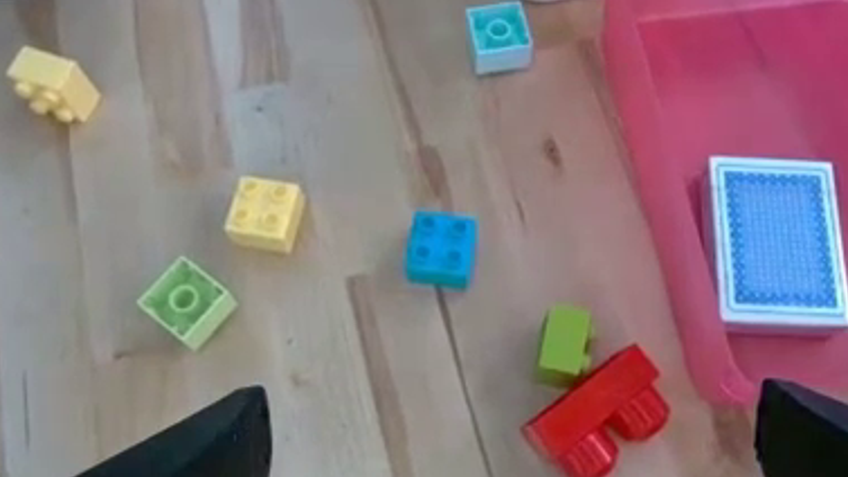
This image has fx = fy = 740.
**Question:** Does the small olive-green block at (565, 340) appear on the right-hand side relative to the gripper? Reply YES or NO.
**Answer:** YES.

**Question:** What is the current distance between the fingertips and the teal-topped block at (500, 37)? In inches, please.
**Answer:** 13.6 in.

**Question:** Gripper pointing at the yellow block at (264, 214) with under 2 in of offset from its axis? Reply YES or NO.
**Answer:** NO.

**Question:** Current distance from fingertips to the red two-knob block at (597, 417)? In inches, please.
**Answer:** 8.9 in.

**Question:** How far to the side of the end effector does the light-green block at (185, 304) lie? In inches, please.
**Answer:** Left 5.8 in.

**Question:** In this image, how far are the gripper's fingertips from the blue four-stud block at (441, 250)? In inches, please.
**Answer:** 10.2 in.

**Question:** Measured only along the gripper's pointing direction, how far away from the fingertips is the yellow block at (264, 214)? In inches, please.
**Answer:** 10.5 in.

**Question:** 10 in forward along the gripper axis — would that still leave it short of the small olive-green block at (565, 340)? Reply YES or NO.
**Answer:** NO.

